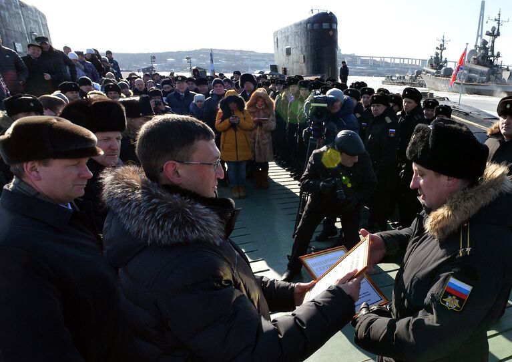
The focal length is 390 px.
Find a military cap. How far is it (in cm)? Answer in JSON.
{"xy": [448, 149], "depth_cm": 147.4}
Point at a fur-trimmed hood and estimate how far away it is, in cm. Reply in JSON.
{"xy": [164, 210], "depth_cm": 126.9}
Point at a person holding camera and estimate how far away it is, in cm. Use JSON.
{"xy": [333, 193], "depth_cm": 294.8}
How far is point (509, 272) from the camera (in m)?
1.368
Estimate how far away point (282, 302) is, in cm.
170.1
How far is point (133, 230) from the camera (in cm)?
125.7
